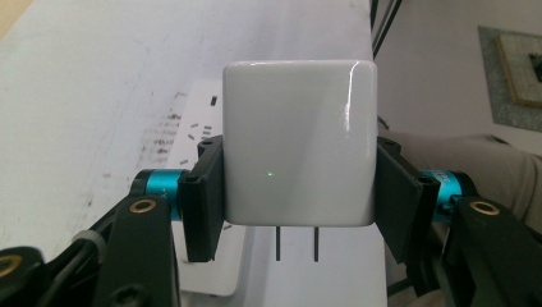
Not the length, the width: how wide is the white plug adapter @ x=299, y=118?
Approximately 5.0 cm.
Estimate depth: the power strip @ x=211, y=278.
It's 22.3 cm away.
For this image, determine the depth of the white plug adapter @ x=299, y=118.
The camera is 9.1 cm from the white plug adapter @ x=299, y=118.
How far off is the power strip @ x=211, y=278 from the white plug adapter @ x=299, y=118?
Looks like 18.2 cm.
